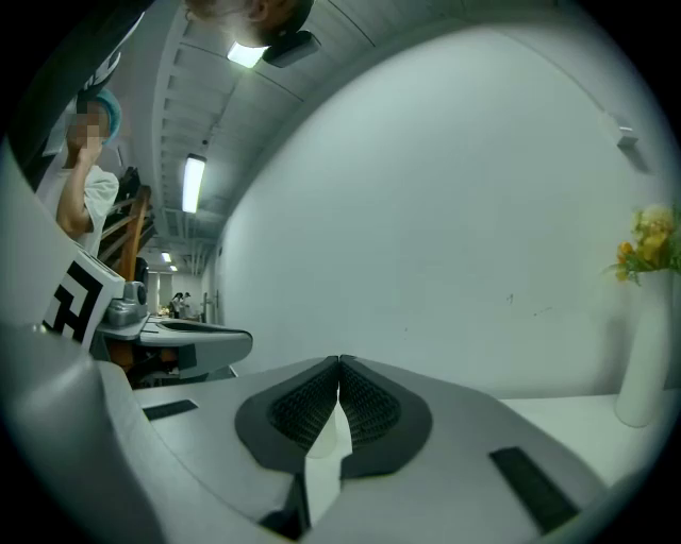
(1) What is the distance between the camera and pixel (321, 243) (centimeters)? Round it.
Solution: 62 cm.
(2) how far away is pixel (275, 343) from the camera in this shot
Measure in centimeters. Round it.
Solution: 83 cm.
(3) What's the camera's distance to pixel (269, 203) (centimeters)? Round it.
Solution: 103 cm.
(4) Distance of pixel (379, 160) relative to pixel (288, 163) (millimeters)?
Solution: 736 mm.
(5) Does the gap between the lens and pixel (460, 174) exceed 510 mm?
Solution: No.
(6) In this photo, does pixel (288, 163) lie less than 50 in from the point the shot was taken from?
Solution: Yes.
